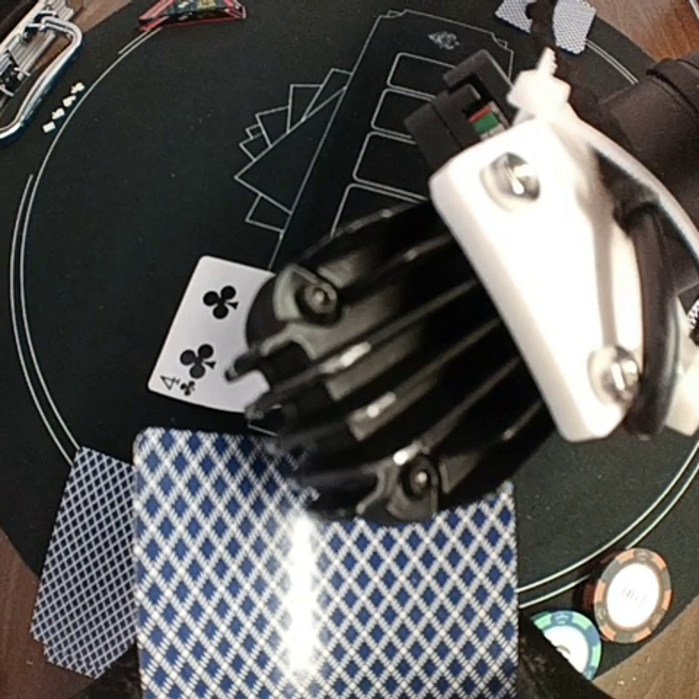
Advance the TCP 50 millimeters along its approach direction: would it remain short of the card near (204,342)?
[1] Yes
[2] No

1

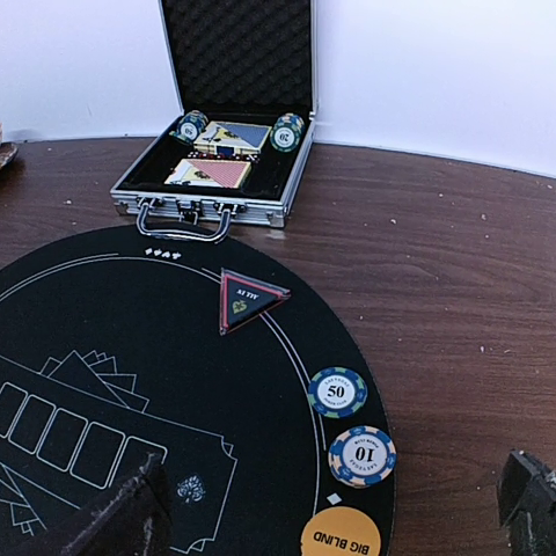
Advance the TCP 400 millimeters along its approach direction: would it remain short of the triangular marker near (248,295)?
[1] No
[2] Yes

1

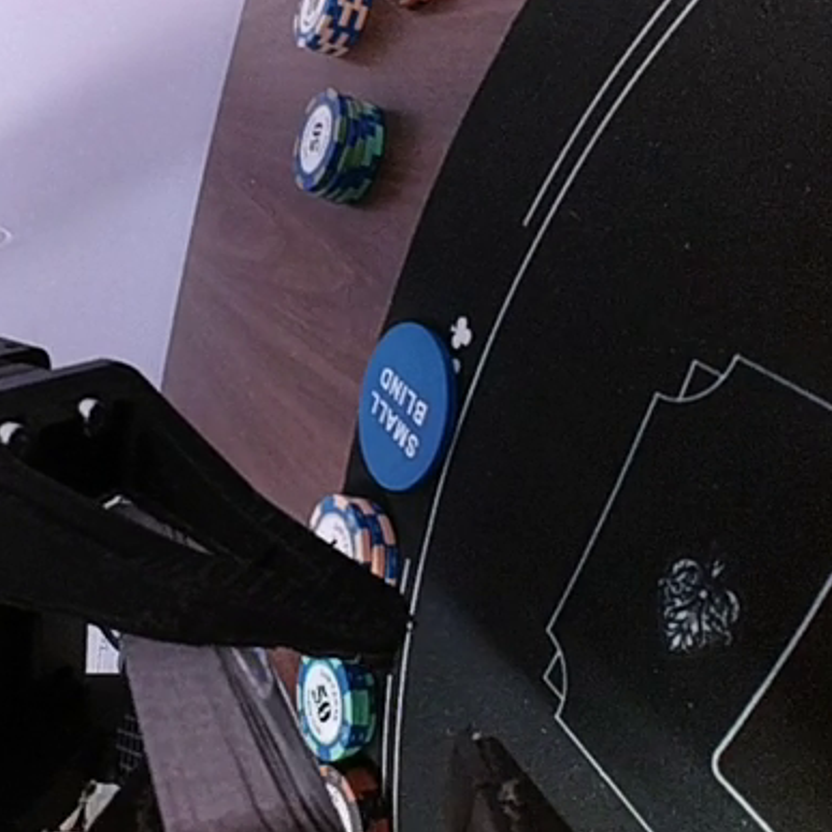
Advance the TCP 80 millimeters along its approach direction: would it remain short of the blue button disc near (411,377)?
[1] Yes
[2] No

1

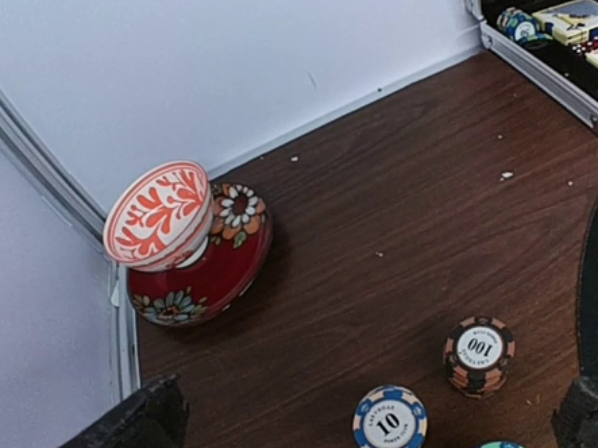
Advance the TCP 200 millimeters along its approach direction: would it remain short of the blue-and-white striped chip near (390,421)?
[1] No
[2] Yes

1

